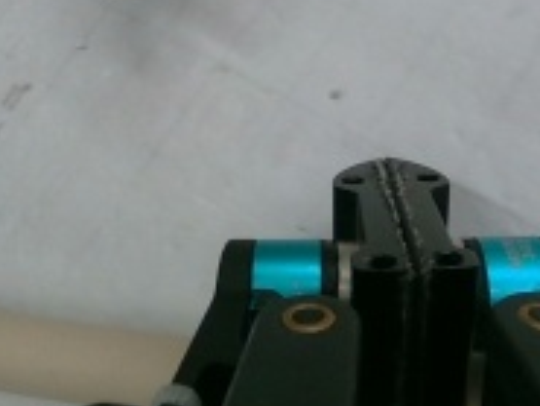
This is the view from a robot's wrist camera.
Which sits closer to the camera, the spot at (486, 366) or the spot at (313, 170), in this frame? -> Comparing the spot at (486, 366) with the spot at (313, 170), the nearer to the camera is the spot at (486, 366).
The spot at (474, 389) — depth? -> The camera is separated from the spot at (474, 389) by 77mm.
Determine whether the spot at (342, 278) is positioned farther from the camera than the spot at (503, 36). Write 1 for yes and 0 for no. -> 0
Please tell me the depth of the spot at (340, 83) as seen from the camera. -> The spot at (340, 83) appears at a camera distance of 125mm.
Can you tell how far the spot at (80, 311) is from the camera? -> The depth of the spot at (80, 311) is 131mm.
